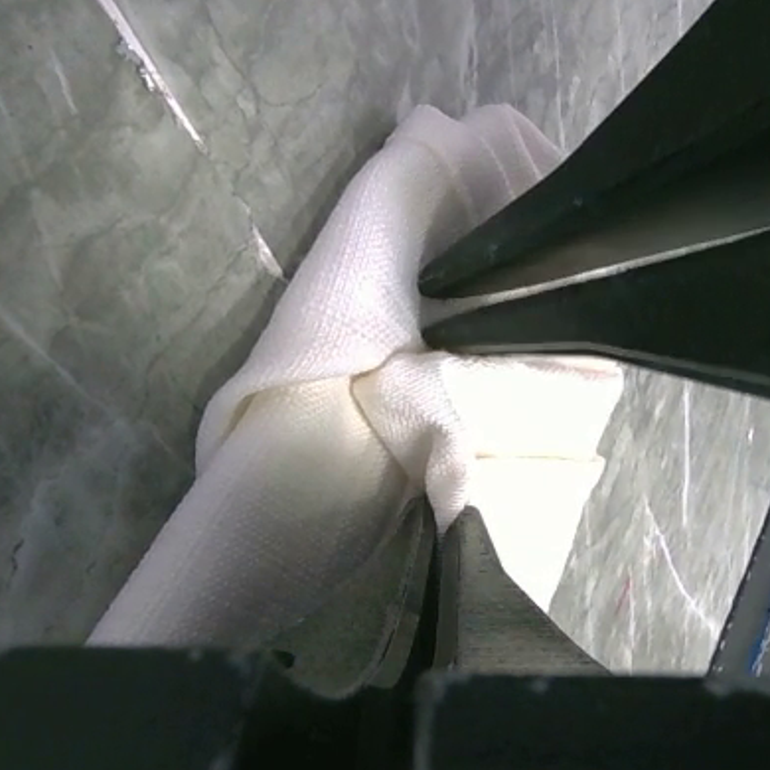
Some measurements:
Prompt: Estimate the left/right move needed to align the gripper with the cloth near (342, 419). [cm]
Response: About 1.7 centimeters to the left, I think.

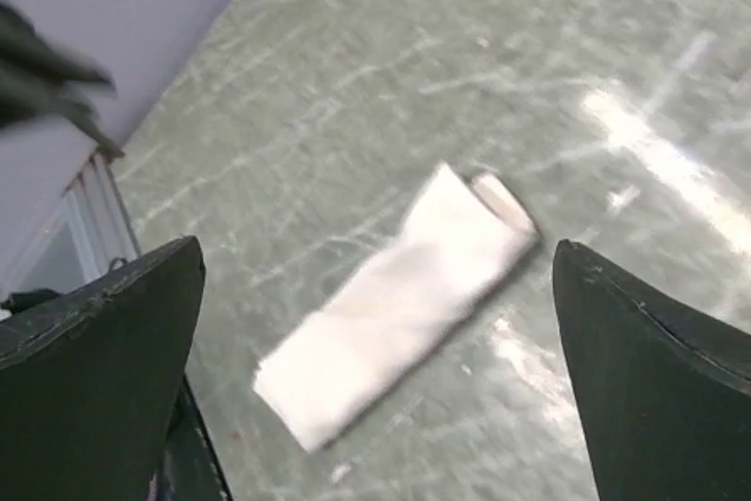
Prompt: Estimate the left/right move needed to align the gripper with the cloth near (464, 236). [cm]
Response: About 5.2 centimeters to the right, I think.

